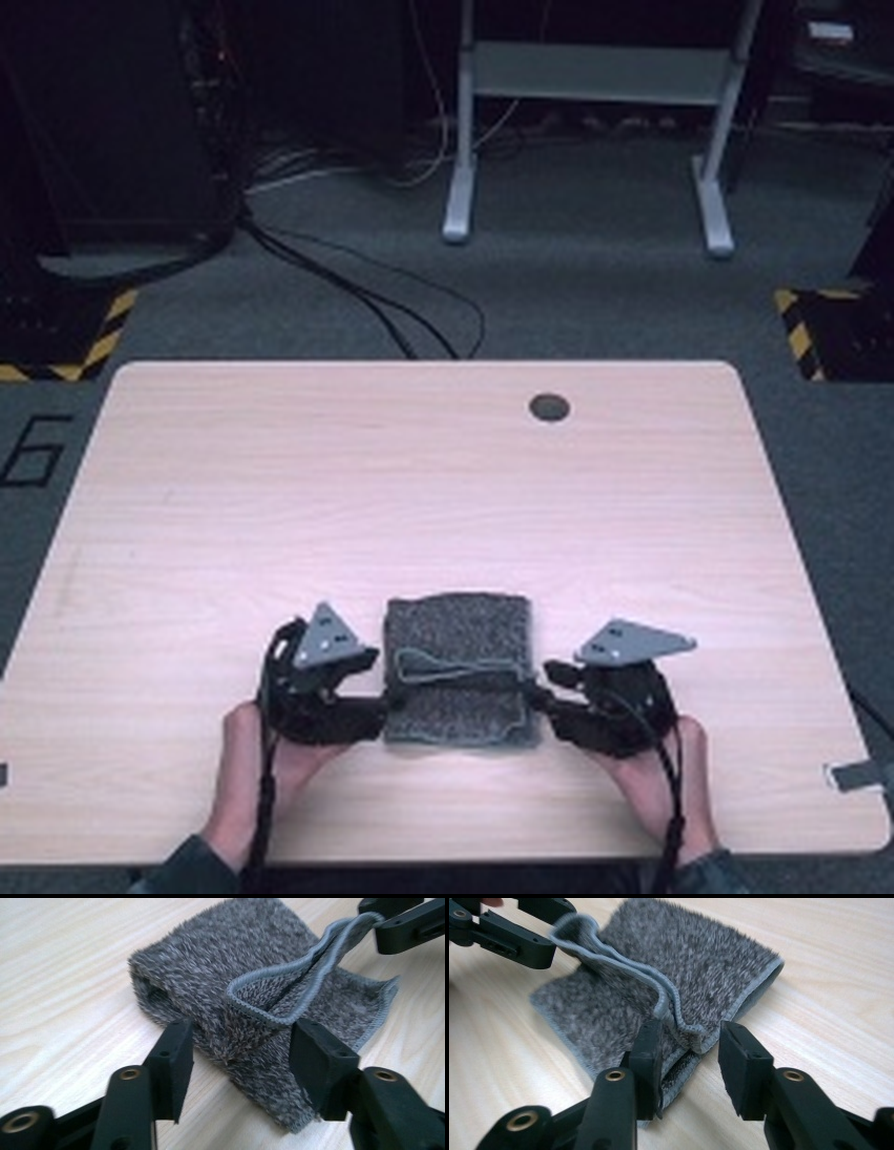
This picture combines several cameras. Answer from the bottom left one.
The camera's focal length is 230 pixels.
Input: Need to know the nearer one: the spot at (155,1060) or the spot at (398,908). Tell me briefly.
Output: That's the spot at (155,1060).
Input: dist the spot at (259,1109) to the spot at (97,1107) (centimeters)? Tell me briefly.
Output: I get 9.0 centimeters.
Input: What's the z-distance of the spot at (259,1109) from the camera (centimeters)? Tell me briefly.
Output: About 13.0 centimeters.
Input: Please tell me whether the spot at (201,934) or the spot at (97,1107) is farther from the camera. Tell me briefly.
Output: My answer is the spot at (201,934).
